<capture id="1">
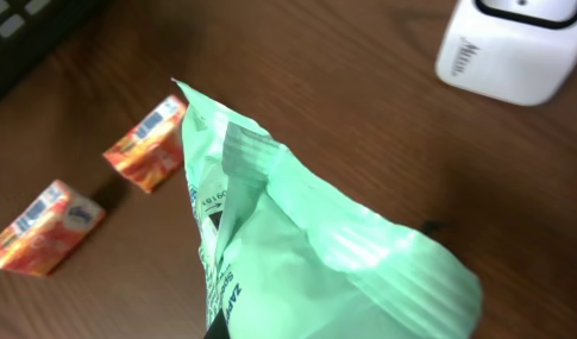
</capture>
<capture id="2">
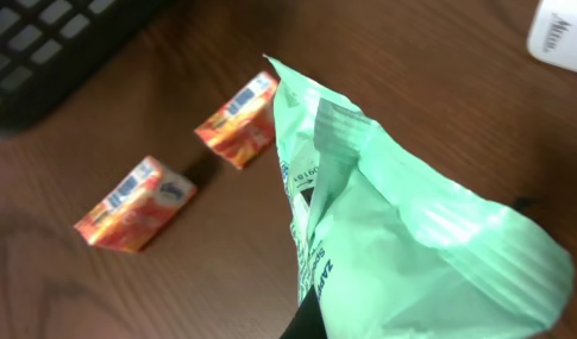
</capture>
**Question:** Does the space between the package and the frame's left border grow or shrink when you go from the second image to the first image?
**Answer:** Shrink.

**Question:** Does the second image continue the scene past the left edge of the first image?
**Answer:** Yes.

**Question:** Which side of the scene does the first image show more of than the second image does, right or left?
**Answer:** Right.

